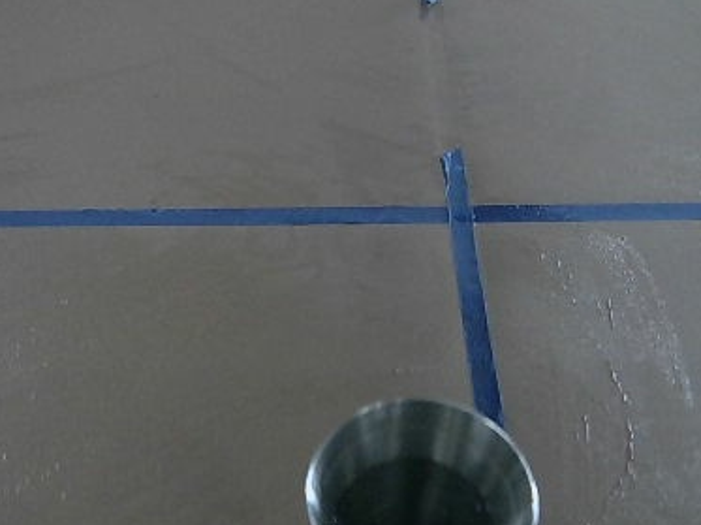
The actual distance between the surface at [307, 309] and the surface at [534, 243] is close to 10.4 centimetres.
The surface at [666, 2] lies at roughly 49.4 centimetres from the camera.
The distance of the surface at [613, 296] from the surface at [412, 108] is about 13.9 centimetres.
